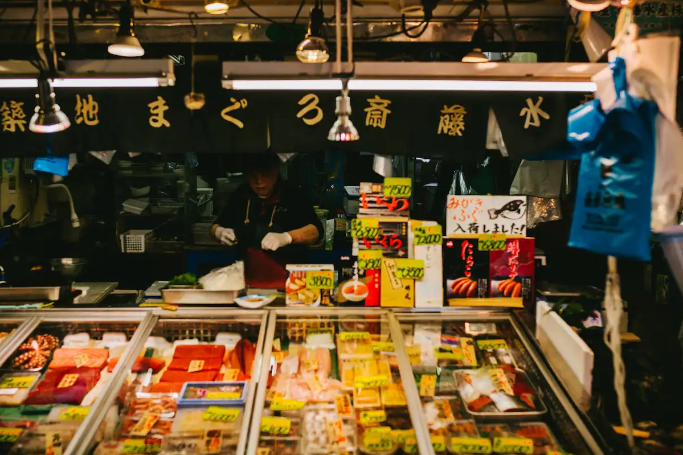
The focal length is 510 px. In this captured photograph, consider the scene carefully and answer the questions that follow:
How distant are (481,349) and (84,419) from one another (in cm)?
318

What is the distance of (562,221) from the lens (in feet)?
23.6

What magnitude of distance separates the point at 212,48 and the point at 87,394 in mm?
3748

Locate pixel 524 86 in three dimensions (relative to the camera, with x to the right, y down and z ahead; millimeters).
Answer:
(1343, -1035, 3782)

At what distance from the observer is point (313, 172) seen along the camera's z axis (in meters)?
11.0

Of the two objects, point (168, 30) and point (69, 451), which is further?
point (168, 30)

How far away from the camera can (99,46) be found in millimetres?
5525

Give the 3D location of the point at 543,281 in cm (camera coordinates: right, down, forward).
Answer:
(217, 58, 564)

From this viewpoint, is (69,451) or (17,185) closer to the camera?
(69,451)

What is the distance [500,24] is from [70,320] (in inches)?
200

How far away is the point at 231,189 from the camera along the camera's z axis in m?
10.7

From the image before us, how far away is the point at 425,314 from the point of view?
181 inches

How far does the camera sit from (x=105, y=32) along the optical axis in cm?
522

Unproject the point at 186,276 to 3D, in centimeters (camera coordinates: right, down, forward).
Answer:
(-153, 48, 498)

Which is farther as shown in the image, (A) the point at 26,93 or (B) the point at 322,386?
(A) the point at 26,93

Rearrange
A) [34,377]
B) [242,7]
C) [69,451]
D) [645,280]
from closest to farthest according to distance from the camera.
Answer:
1. [69,451]
2. [34,377]
3. [242,7]
4. [645,280]

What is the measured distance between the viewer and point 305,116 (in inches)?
204

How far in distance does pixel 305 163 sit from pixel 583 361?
8.12 m

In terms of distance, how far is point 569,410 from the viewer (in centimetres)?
363

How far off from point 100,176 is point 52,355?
6.78 metres

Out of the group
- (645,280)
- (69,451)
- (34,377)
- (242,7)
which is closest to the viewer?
(69,451)

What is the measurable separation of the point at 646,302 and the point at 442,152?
143 inches

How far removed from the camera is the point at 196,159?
10.7 meters
